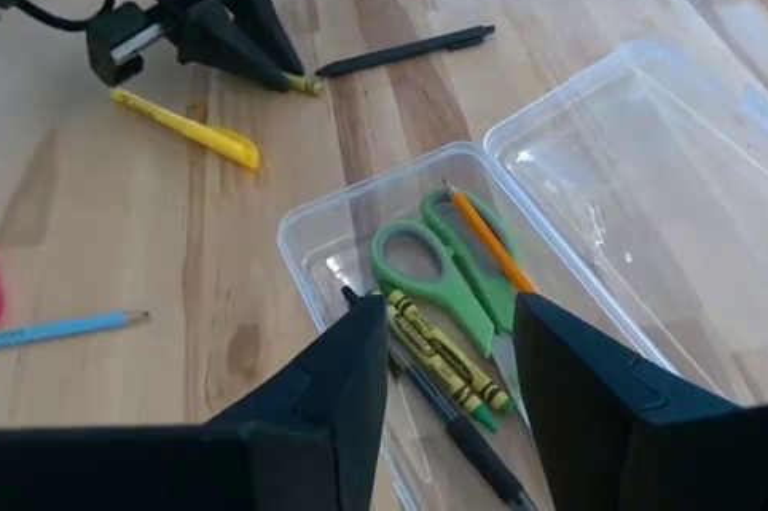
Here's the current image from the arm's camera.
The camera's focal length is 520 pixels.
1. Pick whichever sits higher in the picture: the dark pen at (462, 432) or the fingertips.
The fingertips.
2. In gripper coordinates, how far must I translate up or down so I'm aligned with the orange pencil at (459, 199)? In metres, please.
Down: 0.036 metres.
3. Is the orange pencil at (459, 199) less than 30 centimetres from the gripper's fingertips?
Yes.
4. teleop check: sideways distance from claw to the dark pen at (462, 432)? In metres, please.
Right: 0.018 metres.
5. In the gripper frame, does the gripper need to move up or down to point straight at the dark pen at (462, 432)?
Down.
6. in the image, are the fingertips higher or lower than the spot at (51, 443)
Higher.
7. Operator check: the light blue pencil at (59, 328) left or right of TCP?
Left.
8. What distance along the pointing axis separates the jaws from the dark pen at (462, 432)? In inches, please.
3.6 inches.
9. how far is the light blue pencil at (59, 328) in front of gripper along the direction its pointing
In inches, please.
5.5 inches.
